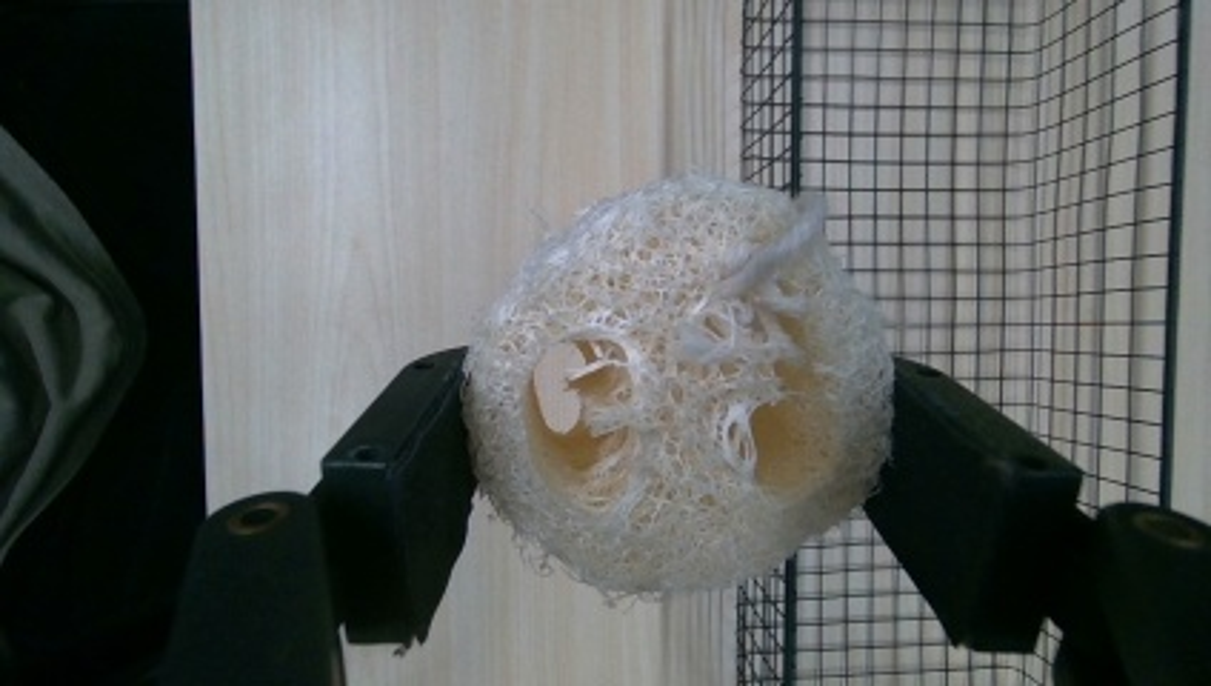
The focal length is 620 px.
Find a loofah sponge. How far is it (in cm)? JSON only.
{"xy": [678, 393], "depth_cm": 8.0}
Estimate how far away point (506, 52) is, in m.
0.28
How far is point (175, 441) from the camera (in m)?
0.37
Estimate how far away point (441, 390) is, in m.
0.08
